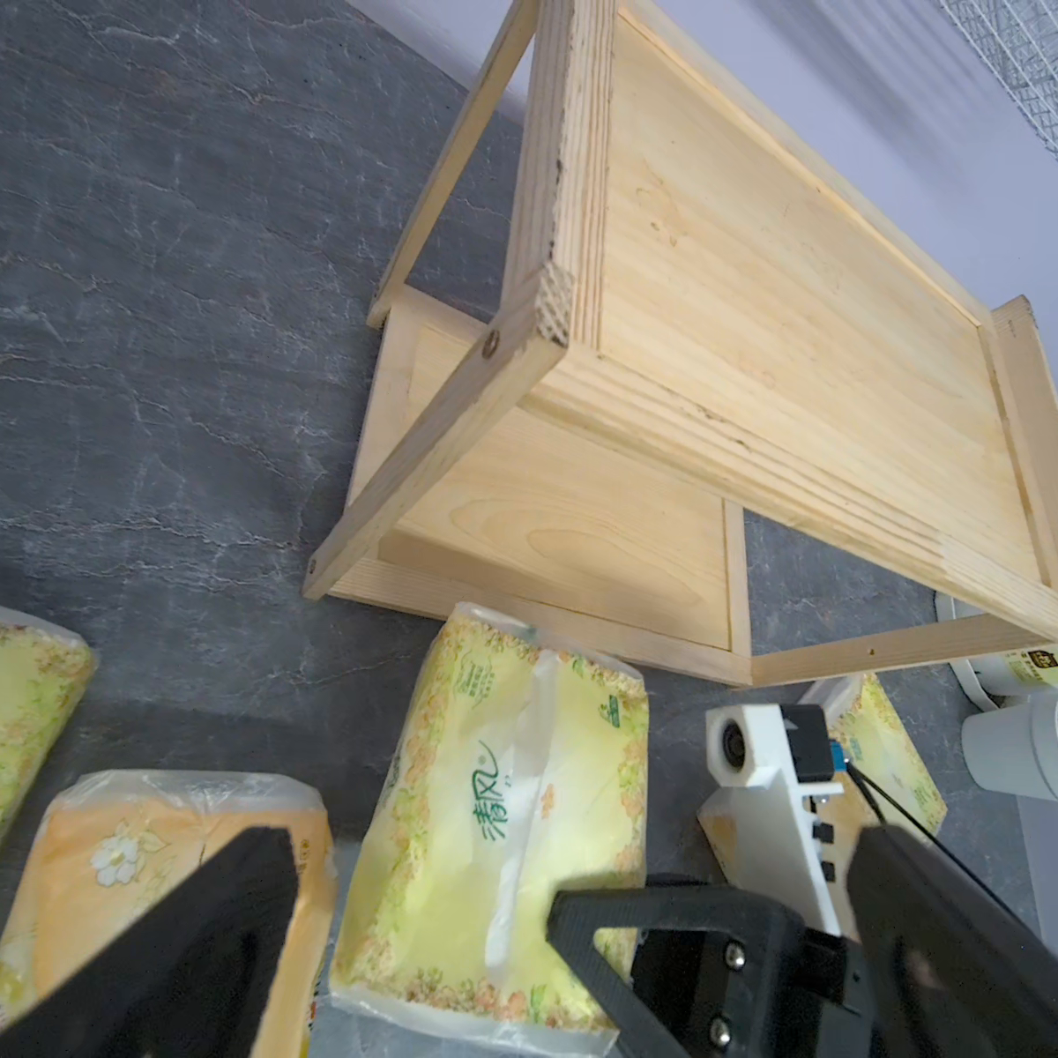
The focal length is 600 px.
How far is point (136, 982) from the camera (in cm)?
6.7
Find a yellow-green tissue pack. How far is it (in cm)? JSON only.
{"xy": [510, 817], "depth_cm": 20.5}
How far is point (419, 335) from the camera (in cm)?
35.2
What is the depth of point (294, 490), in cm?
30.9
